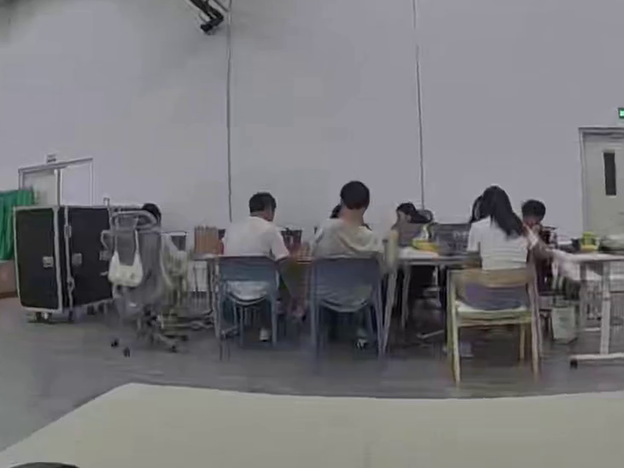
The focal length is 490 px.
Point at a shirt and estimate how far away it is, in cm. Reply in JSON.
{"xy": [498, 252], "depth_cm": 294.0}
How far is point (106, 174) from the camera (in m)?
6.542
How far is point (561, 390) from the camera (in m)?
2.619
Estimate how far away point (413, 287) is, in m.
4.649
